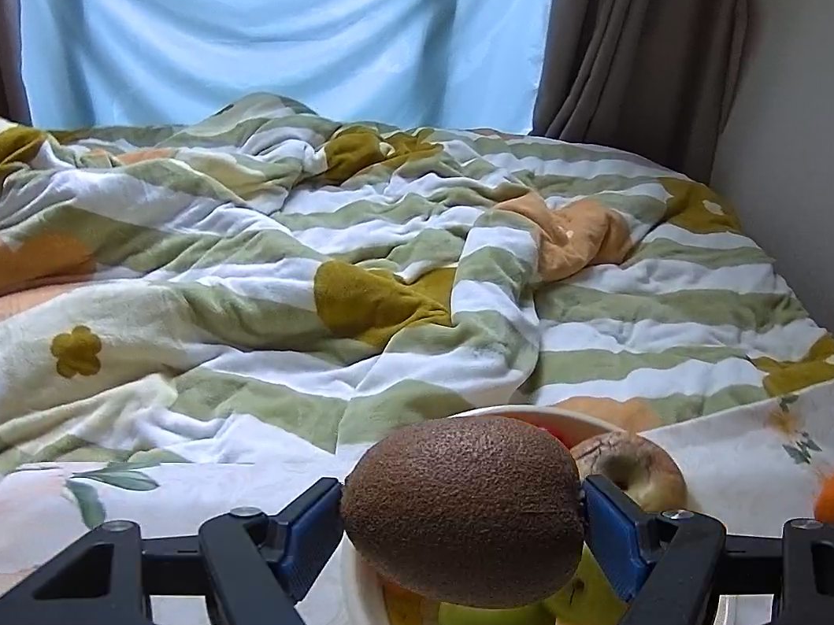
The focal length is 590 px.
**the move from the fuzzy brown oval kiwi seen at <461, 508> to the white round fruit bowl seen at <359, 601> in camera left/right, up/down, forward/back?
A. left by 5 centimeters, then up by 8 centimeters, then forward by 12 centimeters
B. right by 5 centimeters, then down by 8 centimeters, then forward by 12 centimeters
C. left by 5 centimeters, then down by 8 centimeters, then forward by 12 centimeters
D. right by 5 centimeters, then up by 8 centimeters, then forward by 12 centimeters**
C

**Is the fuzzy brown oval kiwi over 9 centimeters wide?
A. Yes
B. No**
B

